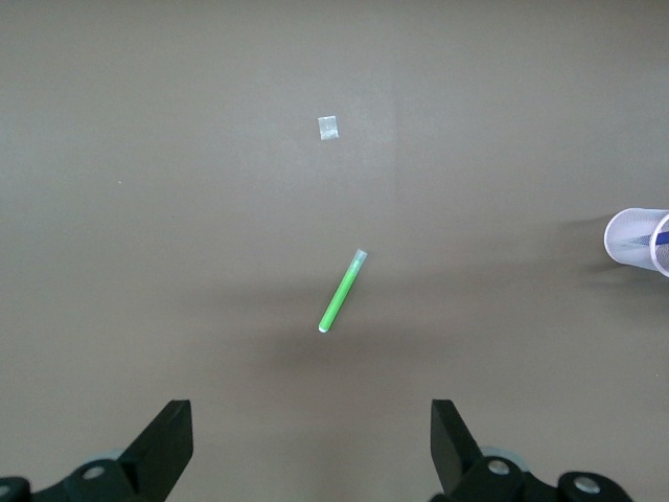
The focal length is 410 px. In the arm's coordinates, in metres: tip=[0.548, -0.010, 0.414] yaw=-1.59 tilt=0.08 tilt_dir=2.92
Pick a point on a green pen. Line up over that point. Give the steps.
Green pen: pixel (349, 277)
Where the gripper would land: (335, 249)
Offset right in the picture ≈ 0.020 m
Offset up in the picture ≈ -0.040 m
Picture right, in the arm's axes = (cos(yaw), sin(yaw)) = (cos(-1.59), sin(-1.59)) = (-0.019, -1.000)
Picture up, in the arm's axes = (-sin(yaw), cos(yaw)) = (1.000, -0.019)
Move = offset right × picture right + offset up × picture up = 0.020 × (-0.019, -1.000) + (-0.040) × (1.000, -0.019) = (-0.040, -0.019) m
Goal = tip + move = (0.548, -0.010) + (-0.040, -0.019) = (0.508, -0.029) m
Distance to move = √((-0.040)² + (-0.019)²) = 0.044 m
Already lined up (within 0.02 m)? 0.044 ≥ 0.02, so no
